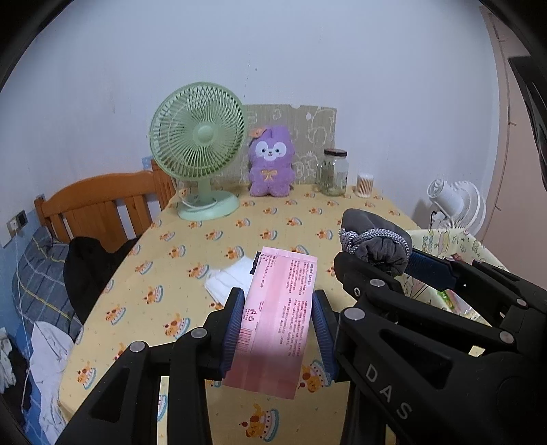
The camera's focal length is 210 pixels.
### How much farther from the camera is the purple toy at column 272, row 161 than the pink packet at column 279, row 315, in centimeters?
Around 46.0 cm

### Point column 270, row 402 is how far from the camera, in centimeters?
Around 16.5 cm

### Straight-line distance, the purple toy at column 272, row 161 to the pink packet at column 279, row 315, in centimeters?
Around 53.1 cm

### Could you estimate how far point column 245, row 100 is from the camera, in centimeters?
Around 55.3 cm

### camera to point column 336, row 222 distance pls
(in centimeters)
Around 47.9 cm

### Let me know the depth of point column 401, row 122. (in centimeters)
Around 60.1 cm

